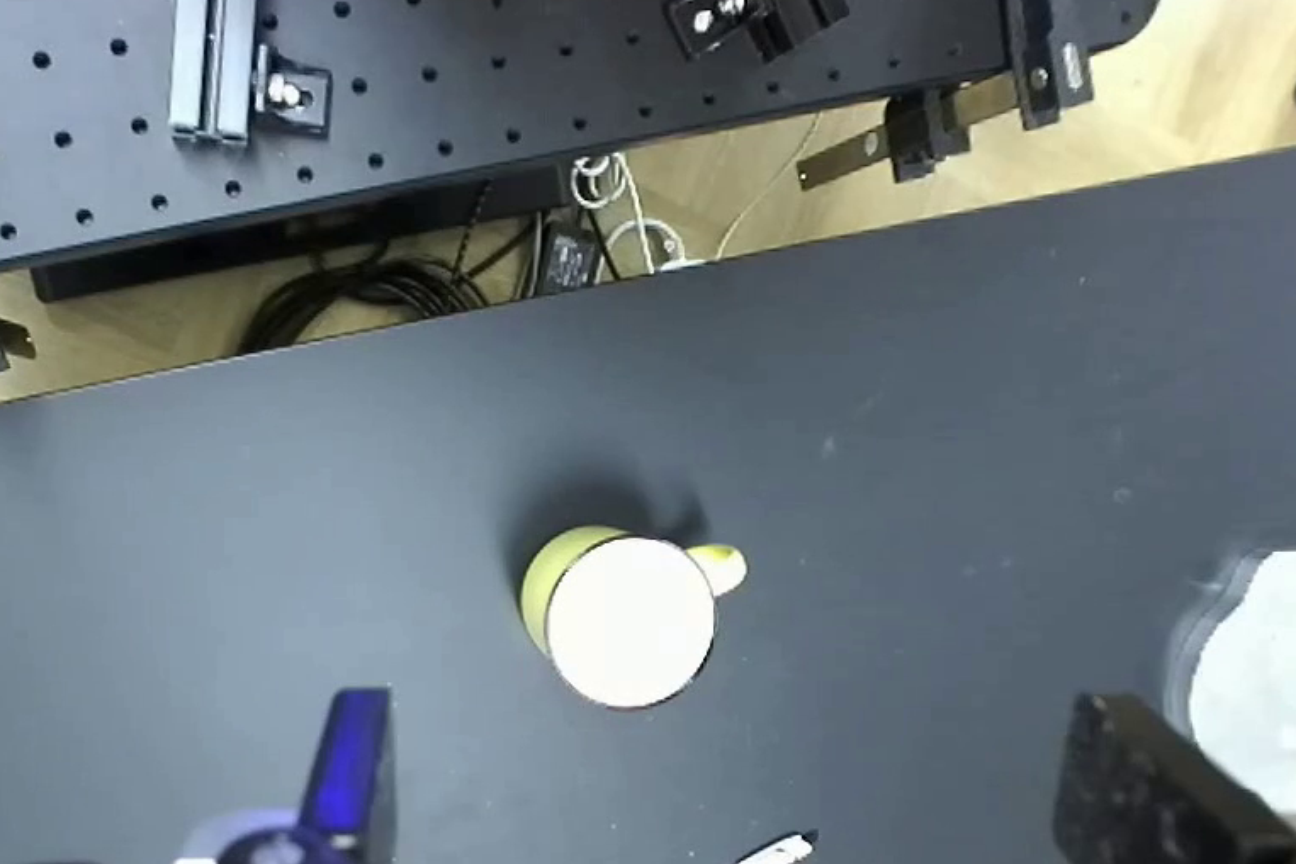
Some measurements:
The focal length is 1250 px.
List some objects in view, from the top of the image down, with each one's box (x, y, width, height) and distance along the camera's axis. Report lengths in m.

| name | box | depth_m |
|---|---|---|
| black power adapter | [537, 219, 63, 76] | 1.375 |
| yellow mug | [520, 526, 227, 182] | 0.661 |

